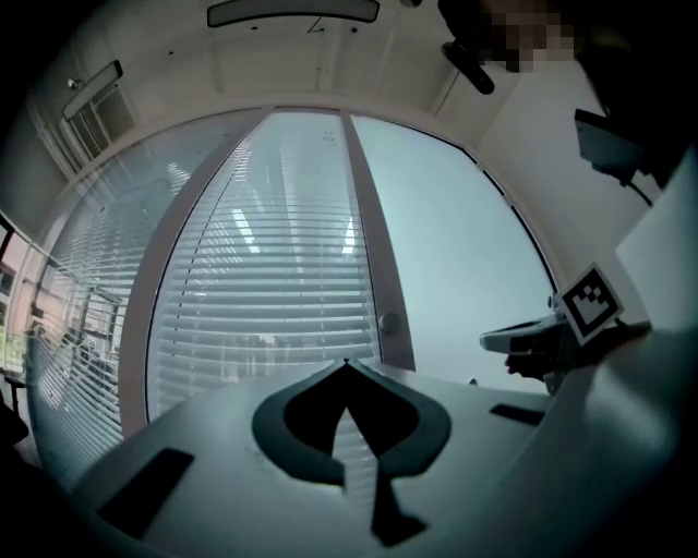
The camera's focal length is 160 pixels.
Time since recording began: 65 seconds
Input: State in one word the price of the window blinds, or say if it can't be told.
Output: Unknown
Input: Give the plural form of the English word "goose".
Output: It's "geese".
Input: How far away does the blinds at (x=274, y=273) sit from the point where this was shot? Use a full sentence.
Output: The estimated depth of the blinds at (x=274, y=273) from the camera is 25.7 cm.
Input: Tell me the distance between the blinds at (x=274, y=273) and the spot at (x=458, y=240). Use a full sentence.
Output: The distance from the blinds at (x=274, y=273) to the spot at (x=458, y=240) is 46.0 cm.
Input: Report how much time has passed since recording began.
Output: 65 seconds
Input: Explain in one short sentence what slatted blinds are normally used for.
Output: They are used to control light and give privacy.
Input: Find the distance between the spot at (x=323, y=203) and the spot at (x=245, y=336). Use a full sentence.
Output: The straight-line distance between the spot at (x=323, y=203) and the spot at (x=245, y=336) is 29.9 cm.
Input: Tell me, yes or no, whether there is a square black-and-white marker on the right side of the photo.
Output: Yes, there is.
Input: How far does the camera sit from the spot at (x=458, y=240)? Use a full sentence.
Output: The camera is separated from the spot at (x=458, y=240) by 40.1 cm.
